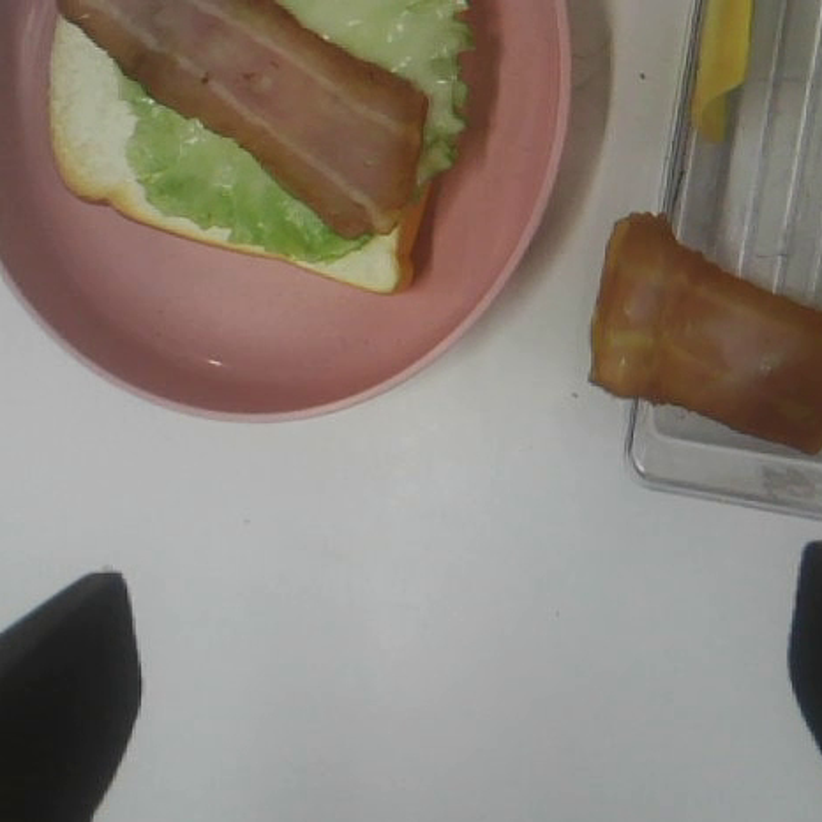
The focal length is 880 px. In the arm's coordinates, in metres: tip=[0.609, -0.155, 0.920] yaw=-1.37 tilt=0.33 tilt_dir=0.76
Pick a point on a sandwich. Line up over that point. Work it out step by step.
Sandwich: at (284, 131)
Where the gripper would land: (529, 440)
Error right in the image ~ -0.074 m
Error up in the image ~ 0.097 m
Image right, in the arm's axes = (cos(yaw), sin(yaw)) = (cos(-1.37), sin(-1.37)) = (0.199, -0.980)
Image up, in the arm's axes = (-sin(yaw), cos(yaw)) = (0.980, 0.199)
Move = error right * image right + error up * image up = -0.074 * (0.199, -0.980) + 0.097 * (0.980, 0.199) = (0.080, 0.092) m
Goal = tip + move = (0.609, -0.155) + (0.080, 0.092) = (0.689, -0.063) m
Distance to move = sqrt(0.080**2 + 0.092**2) = 0.122 m
Lined up before moving (within 0.02 m)? 0.122 >= 0.02, so no
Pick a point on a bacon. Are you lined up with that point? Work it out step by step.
Bacon: at (332, 124)
Where the gripper would land: (529, 440)
Error right in the image ~ -0.060 m
Error up in the image ~ 0.098 m
Image right, in the arm's axes = (cos(yaw), sin(yaw)) = (cos(-1.37), sin(-1.37)) = (0.199, -0.980)
Image up, in the arm's axes = (-sin(yaw), cos(yaw)) = (0.980, 0.199)
Move = error right * image right + error up * image up = -0.060 * (0.199, -0.980) + 0.098 * (0.980, 0.199) = (0.084, 0.078) m
Goal = tip + move = (0.609, -0.155) + (0.084, 0.078) = (0.693, -0.077) m
Distance to move = sqrt(0.084**2 + 0.078**2) = 0.115 m
Lined up (within 0.02 m)? 0.115 >= 0.02, so no
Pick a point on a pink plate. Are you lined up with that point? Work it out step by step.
Pink plate: at (214, 330)
Where the gripper would land: (529, 440)
Error right in the image ~ -0.108 m
Error up in the image ~ 0.035 m
Image right, in the arm's axes = (cos(yaw), sin(yaw)) = (cos(-1.37), sin(-1.37)) = (0.199, -0.980)
Image up, in the arm's axes = (-sin(yaw), cos(yaw)) = (0.980, 0.199)
Move = error right * image right + error up * image up = -0.108 * (0.199, -0.980) + 0.035 * (0.980, 0.199) = (0.013, 0.113) m
Goal = tip + move = (0.609, -0.155) + (0.013, 0.113) = (0.622, -0.042) m
Distance to move = sqrt(0.013**2 + 0.113**2) = 0.114 m
Lined up (within 0.02 m)? 0.114 >= 0.02, so no
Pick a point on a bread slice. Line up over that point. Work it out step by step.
Bread slice: at (89, 113)
Where the gripper would land: (529, 440)
Error right in the image ~ -0.141 m
Error up in the image ~ 0.104 m
Image right, in the arm's axes = (cos(yaw), sin(yaw)) = (cos(-1.37), sin(-1.37)) = (0.199, -0.980)
Image up, in the arm's axes = (-sin(yaw), cos(yaw)) = (0.980, 0.199)
Move = error right * image right + error up * image up = -0.141 * (0.199, -0.980) + 0.104 * (0.980, 0.199) = (0.074, 0.159) m
Goal = tip + move = (0.609, -0.155) + (0.074, 0.159) = (0.683, 0.004) m
Distance to move = sqrt(0.074**2 + 0.159**2) = 0.175 m
Lined up before moving (within 0.02 m)? 0.175 >= 0.02, so no
